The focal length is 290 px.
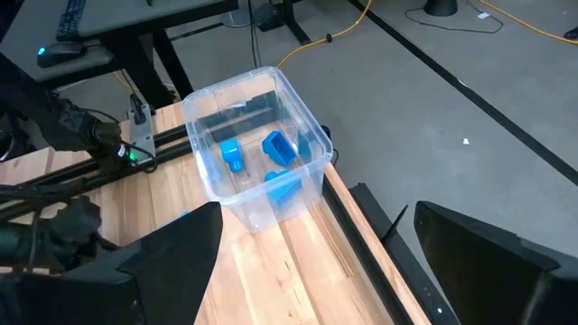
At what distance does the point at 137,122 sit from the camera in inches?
27.05

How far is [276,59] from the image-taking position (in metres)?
2.28

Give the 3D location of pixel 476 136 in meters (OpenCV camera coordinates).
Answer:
(1.029, -0.147, 1.650)

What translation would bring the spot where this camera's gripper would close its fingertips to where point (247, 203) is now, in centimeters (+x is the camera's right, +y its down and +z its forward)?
(-7.5, 3.8, 29.8)

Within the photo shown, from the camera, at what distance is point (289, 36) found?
2463mm

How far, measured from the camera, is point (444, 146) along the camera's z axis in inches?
64.27

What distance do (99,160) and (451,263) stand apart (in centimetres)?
65.3

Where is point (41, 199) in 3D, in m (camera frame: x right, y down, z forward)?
(-0.505, 0.073, 0.582)

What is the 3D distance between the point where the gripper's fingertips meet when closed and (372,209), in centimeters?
82.4

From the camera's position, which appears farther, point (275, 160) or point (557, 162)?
point (557, 162)

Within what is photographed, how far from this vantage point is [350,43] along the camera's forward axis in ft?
7.60

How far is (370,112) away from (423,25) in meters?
1.12

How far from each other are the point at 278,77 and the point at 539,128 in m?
1.80

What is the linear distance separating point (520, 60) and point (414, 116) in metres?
0.97

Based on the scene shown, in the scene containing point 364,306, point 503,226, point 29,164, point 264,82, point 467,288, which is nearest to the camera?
point 467,288

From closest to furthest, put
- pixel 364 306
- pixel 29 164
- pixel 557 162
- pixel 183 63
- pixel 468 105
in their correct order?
pixel 364 306, pixel 29 164, pixel 557 162, pixel 468 105, pixel 183 63

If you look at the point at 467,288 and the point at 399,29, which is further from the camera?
the point at 399,29

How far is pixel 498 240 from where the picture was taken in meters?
0.07

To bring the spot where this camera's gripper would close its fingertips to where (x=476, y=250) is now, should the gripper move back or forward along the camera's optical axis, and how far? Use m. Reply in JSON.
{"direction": "back", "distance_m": 0.033}

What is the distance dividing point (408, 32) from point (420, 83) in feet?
2.05

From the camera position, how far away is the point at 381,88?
1.97 m

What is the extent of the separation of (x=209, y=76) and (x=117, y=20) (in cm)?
147.9

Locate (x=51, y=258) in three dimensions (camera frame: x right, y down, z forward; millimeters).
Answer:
(-329, 130, 394)

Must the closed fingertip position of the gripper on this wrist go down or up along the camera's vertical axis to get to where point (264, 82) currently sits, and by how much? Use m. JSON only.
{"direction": "up", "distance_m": 0.175}

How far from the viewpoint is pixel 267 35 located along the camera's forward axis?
249.7 centimetres

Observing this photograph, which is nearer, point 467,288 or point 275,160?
point 467,288

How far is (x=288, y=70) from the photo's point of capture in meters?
2.17
